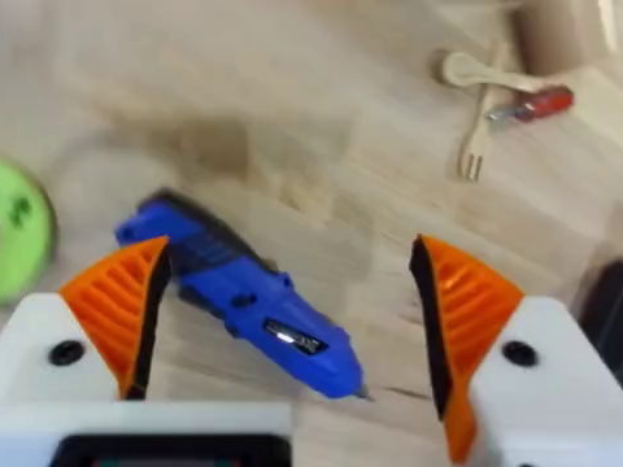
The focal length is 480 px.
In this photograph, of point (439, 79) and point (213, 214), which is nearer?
point (213, 214)

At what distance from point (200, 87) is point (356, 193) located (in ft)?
0.455

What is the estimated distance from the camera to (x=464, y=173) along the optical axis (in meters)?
0.395

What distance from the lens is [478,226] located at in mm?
413

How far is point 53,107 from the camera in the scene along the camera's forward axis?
0.922 feet

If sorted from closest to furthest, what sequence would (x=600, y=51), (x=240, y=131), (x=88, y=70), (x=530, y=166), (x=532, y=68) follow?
(x=88, y=70)
(x=240, y=131)
(x=600, y=51)
(x=532, y=68)
(x=530, y=166)

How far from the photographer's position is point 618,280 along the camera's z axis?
0.445 m

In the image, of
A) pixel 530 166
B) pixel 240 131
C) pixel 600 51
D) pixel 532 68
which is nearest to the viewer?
pixel 240 131

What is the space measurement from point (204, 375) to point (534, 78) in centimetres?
35.3

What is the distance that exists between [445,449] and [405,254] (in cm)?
18.6

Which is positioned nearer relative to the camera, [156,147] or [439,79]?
[156,147]

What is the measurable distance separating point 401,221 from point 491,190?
0.291ft

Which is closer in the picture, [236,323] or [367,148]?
[236,323]

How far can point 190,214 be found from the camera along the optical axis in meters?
0.293

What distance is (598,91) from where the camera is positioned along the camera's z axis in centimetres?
43.9

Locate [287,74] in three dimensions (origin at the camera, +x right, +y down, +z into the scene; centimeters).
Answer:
(-1.7, -11.2, 33.1)

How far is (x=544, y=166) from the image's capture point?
430mm

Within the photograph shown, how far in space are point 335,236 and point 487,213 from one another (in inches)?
5.56

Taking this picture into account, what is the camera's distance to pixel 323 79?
1.121 feet

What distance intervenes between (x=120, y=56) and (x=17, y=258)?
13.8 cm

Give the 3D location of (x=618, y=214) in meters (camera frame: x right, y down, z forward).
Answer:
(0.291, -0.018, 0.471)

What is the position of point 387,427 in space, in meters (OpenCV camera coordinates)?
(0.063, 0.164, 0.408)

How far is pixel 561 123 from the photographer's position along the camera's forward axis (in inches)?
16.88
